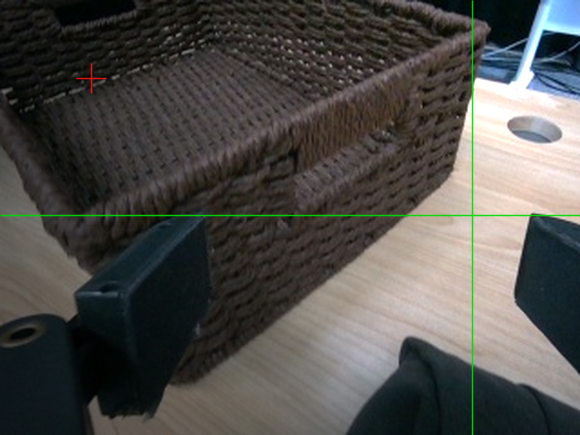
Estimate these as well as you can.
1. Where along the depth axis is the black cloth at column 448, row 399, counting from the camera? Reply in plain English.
That's 14.9 cm.
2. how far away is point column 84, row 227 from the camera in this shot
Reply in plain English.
Point column 84, row 227 sits about 13.3 cm away.
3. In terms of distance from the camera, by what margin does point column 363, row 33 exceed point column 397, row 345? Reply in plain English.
Around 10.5 cm deeper.
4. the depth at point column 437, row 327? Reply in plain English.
Maybe 22.3 cm.
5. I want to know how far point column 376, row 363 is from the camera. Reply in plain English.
Looks like 21.1 cm.
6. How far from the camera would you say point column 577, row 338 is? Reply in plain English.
Roughly 7.2 cm.
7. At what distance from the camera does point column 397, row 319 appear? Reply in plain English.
It's about 22.9 cm away.
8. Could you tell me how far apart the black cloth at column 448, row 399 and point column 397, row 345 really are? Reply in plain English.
Roughly 6.8 cm in a straight line.
